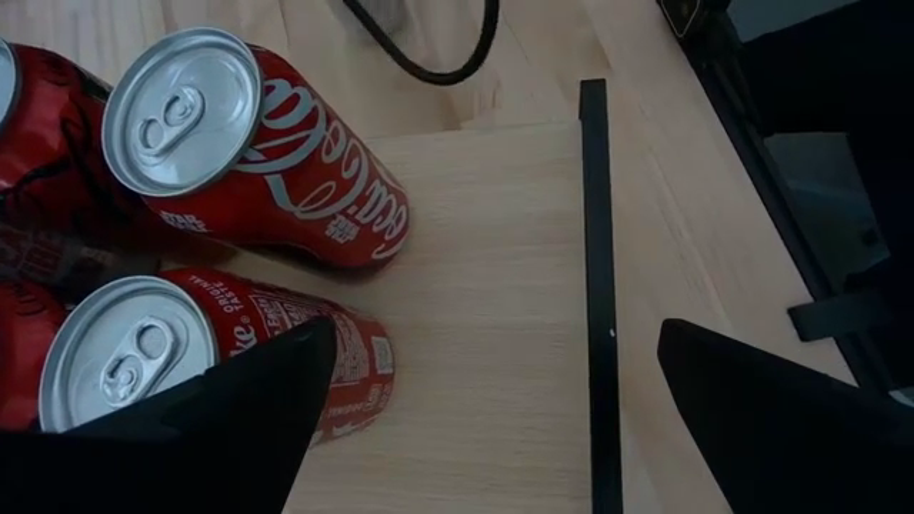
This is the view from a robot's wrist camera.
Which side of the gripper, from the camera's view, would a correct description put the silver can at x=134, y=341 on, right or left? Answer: Left.
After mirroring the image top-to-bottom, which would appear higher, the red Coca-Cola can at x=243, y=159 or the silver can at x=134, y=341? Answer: The silver can.
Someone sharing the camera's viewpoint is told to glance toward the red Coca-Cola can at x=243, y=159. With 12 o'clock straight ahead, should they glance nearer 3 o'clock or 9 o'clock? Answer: 9 o'clock.
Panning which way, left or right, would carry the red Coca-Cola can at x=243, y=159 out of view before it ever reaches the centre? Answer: Right.
